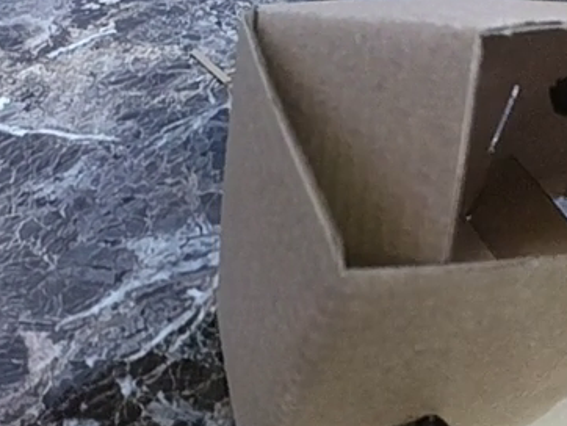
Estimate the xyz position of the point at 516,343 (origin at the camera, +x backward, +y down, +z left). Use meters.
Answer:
(-0.080, 0.022, -0.037)

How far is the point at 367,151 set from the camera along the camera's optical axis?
72 millimetres

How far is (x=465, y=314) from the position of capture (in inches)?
2.78

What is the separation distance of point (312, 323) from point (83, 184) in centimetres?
15.3

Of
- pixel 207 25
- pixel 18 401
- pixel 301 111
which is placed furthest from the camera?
pixel 207 25

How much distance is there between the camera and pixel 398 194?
0.07 meters

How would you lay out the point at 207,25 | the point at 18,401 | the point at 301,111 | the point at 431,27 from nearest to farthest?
the point at 431,27 → the point at 301,111 → the point at 18,401 → the point at 207,25

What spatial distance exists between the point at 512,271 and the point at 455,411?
0.04 m

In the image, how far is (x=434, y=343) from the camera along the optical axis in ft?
0.24

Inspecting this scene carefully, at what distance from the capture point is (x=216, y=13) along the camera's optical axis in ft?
0.97

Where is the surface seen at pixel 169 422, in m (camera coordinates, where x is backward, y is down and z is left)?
(-0.147, 0.061, 0.033)

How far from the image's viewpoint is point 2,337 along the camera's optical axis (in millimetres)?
152

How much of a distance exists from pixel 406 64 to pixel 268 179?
3.4cm

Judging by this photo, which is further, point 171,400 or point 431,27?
point 171,400

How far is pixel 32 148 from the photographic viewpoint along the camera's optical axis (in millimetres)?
206

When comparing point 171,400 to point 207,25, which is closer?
point 171,400

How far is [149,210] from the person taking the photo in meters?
0.20

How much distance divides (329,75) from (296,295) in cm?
3.2

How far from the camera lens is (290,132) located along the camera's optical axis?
0.08 m

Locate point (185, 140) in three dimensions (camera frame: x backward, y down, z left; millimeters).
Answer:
(-224, -30, 42)

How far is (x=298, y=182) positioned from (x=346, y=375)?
0.098ft

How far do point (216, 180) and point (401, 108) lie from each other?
0.15 m

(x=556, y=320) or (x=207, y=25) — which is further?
(x=207, y=25)
